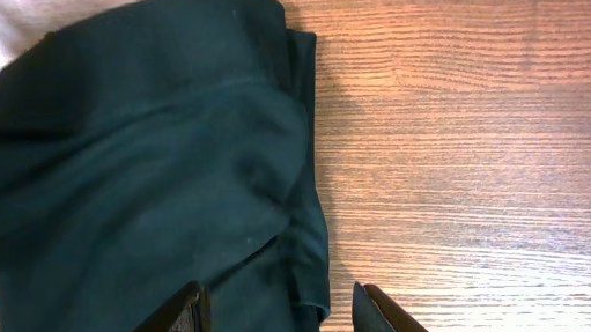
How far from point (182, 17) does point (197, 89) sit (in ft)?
0.136

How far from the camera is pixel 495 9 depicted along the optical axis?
0.212 metres

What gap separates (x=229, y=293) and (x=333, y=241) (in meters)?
0.069

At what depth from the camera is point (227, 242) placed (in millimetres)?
211

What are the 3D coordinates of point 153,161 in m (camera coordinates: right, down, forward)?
(-0.082, -0.003, 0.212)

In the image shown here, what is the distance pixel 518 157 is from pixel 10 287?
1.032ft

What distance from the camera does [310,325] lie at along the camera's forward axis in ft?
0.731

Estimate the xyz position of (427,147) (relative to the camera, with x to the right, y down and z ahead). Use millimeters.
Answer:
(77, -11, 223)

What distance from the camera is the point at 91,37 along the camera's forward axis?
8.49 inches

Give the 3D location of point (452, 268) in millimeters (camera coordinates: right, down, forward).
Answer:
(95, 63, 232)

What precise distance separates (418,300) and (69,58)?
10.12 inches

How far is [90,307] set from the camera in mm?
217

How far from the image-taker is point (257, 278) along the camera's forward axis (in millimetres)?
213

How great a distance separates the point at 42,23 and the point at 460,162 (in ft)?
0.875

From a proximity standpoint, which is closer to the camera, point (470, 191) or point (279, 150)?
point (279, 150)

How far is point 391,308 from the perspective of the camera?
77 millimetres

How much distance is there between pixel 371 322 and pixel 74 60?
0.725 feet

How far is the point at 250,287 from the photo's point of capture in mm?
212

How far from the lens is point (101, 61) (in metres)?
0.213
